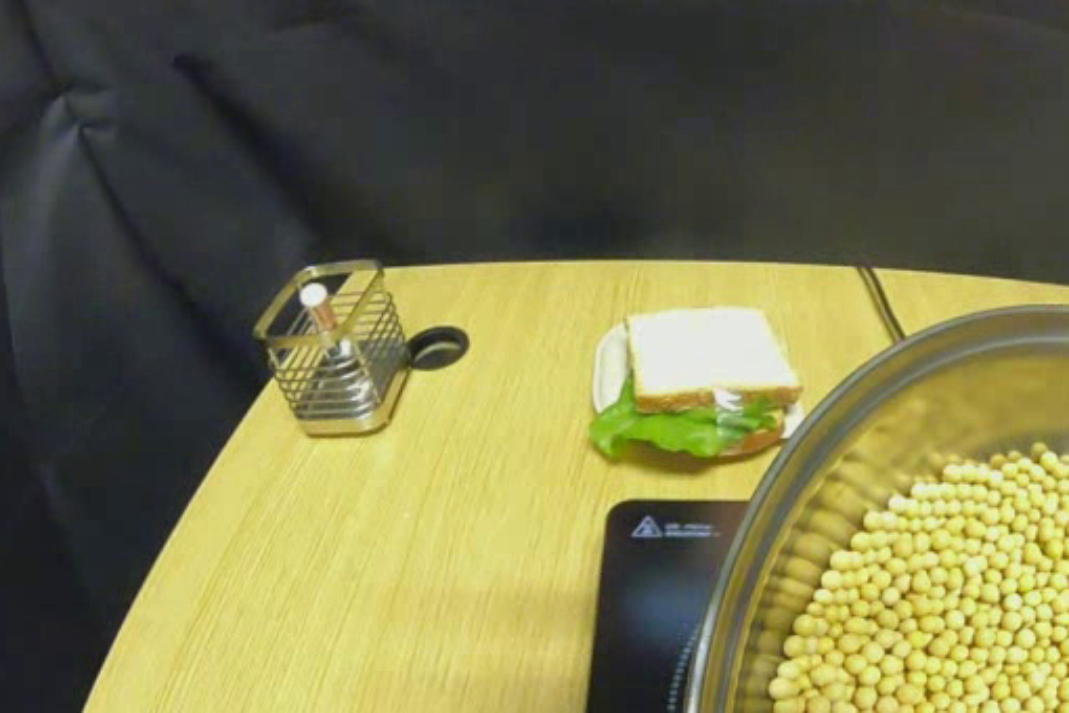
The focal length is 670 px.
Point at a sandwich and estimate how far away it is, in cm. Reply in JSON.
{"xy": [707, 391], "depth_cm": 43.3}
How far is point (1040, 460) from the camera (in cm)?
23.1
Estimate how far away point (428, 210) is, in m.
0.655
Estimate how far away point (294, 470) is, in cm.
46.0
